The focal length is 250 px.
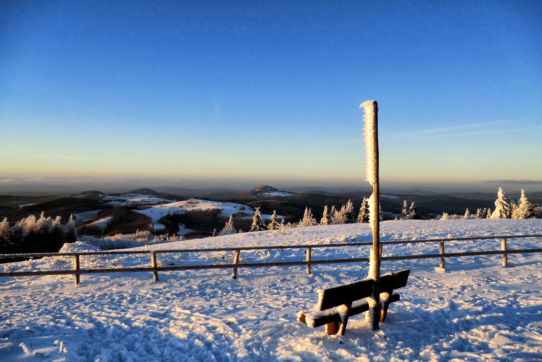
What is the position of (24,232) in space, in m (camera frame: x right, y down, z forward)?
(-48.27, 10.04, 48.19)

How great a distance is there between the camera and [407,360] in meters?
4.13

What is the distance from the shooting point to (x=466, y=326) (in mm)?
5102

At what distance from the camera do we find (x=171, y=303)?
7223 millimetres

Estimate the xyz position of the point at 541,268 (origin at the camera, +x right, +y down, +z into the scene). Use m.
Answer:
(10.72, 3.45, 9.73)

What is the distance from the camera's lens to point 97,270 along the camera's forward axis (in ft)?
29.6

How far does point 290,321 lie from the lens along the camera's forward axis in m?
5.54

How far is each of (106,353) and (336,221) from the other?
56.7 meters

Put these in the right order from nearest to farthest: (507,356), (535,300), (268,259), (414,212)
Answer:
(507,356)
(535,300)
(268,259)
(414,212)

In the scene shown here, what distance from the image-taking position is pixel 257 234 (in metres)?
21.8

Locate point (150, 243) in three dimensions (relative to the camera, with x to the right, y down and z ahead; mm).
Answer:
(-15145, 7814, 30953)

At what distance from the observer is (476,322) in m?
5.25

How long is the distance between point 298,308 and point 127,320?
4.24 m

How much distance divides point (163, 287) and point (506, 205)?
5104cm

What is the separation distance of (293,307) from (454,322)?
3.61 metres

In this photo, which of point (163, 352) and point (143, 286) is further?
point (143, 286)

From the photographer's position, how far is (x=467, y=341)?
15.2 feet

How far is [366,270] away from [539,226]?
63.9 feet

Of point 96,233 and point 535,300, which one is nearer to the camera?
point 535,300

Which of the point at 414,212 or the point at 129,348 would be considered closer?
the point at 129,348

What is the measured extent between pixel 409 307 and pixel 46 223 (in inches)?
2688

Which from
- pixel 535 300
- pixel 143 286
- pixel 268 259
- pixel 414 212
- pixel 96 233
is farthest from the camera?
pixel 96 233

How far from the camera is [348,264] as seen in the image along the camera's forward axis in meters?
11.2
